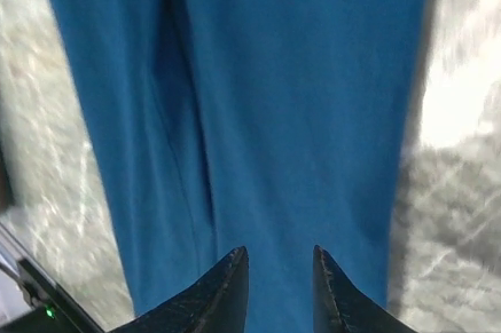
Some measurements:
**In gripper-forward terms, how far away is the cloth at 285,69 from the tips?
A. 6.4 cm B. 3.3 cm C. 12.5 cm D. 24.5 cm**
A

